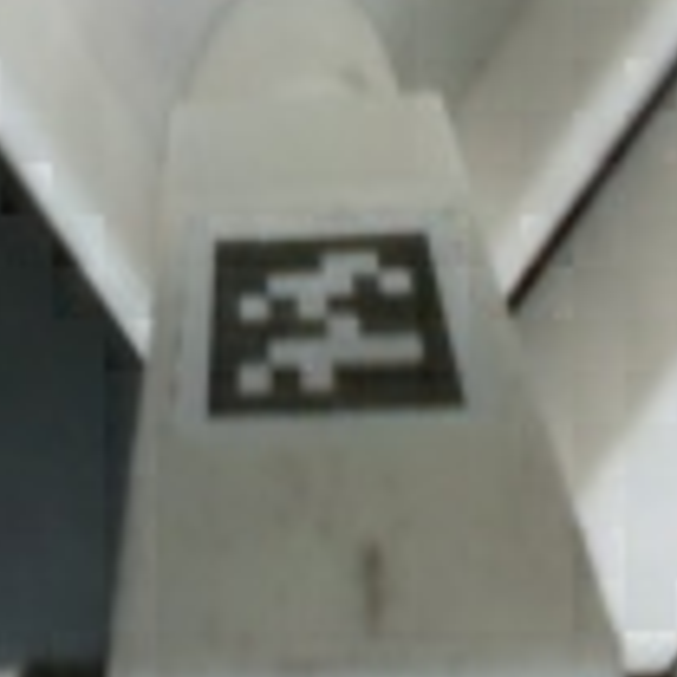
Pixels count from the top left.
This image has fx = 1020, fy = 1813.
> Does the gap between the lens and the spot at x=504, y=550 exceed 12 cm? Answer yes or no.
No
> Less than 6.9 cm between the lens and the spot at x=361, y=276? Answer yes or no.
No
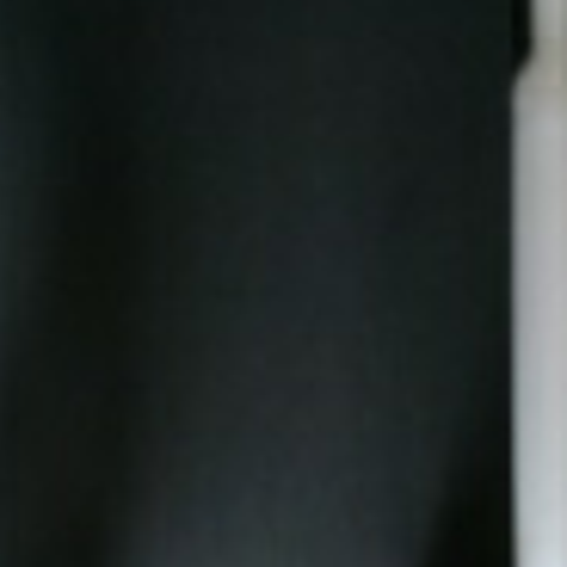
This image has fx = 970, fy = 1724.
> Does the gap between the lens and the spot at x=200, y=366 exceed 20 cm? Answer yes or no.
No
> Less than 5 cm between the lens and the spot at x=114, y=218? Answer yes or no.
No
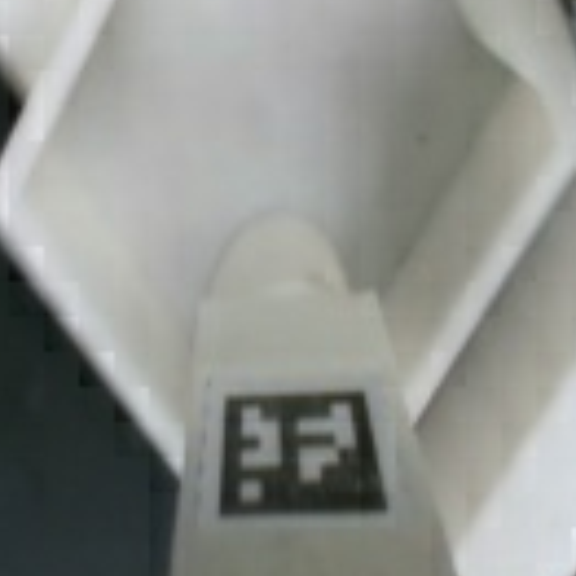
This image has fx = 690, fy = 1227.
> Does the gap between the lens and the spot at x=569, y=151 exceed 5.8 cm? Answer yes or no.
Yes
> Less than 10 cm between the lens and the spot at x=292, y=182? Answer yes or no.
No
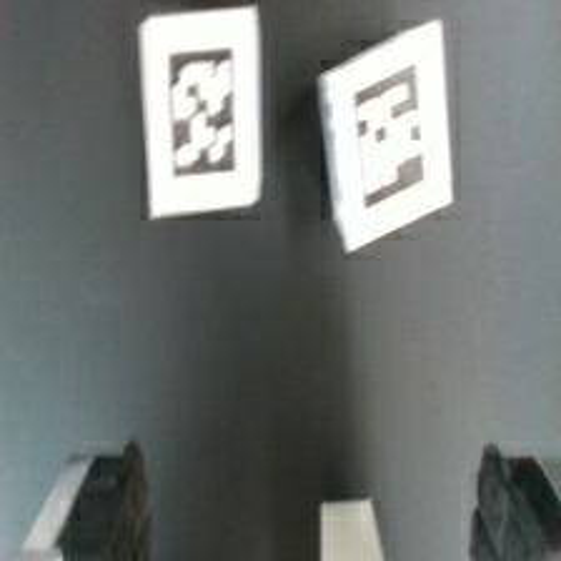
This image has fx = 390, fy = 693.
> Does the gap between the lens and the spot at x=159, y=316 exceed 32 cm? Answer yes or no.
No
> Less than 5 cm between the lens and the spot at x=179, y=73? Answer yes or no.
No
